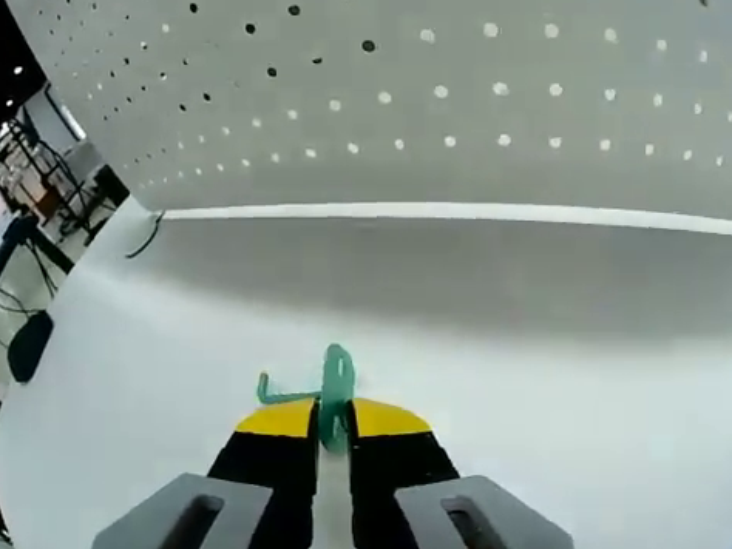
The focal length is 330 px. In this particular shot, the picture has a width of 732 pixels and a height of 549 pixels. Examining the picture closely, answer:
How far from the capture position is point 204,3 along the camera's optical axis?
101 millimetres

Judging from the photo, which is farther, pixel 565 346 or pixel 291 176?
pixel 291 176

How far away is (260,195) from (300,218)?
3.4 cm

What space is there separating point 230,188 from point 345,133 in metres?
0.11

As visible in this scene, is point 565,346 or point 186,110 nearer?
point 565,346

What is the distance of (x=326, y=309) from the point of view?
166 millimetres

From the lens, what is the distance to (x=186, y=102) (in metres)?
0.16

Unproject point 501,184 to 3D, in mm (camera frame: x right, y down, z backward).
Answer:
(69, -44, -151)

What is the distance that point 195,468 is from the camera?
126mm

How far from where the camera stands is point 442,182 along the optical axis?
16.3 cm

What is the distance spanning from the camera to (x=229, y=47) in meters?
0.12

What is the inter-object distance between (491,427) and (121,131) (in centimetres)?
31.9

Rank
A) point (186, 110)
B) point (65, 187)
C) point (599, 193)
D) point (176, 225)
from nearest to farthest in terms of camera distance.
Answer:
point (599, 193)
point (186, 110)
point (176, 225)
point (65, 187)

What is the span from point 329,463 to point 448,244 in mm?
120

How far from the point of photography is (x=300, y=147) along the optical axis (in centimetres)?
17.0

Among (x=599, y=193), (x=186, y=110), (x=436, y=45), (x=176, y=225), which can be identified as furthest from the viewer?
(x=176, y=225)

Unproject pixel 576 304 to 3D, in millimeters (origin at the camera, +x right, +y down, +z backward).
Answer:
(96, 15, -125)

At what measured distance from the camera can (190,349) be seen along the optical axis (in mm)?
175

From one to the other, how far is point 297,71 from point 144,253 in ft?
0.80

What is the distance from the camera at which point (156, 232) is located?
0.28 metres

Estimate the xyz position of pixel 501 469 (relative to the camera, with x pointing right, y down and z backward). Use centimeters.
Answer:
(5.1, 7.3, -9.8)

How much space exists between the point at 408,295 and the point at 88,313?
1.011 ft

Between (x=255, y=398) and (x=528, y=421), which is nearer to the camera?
(x=528, y=421)
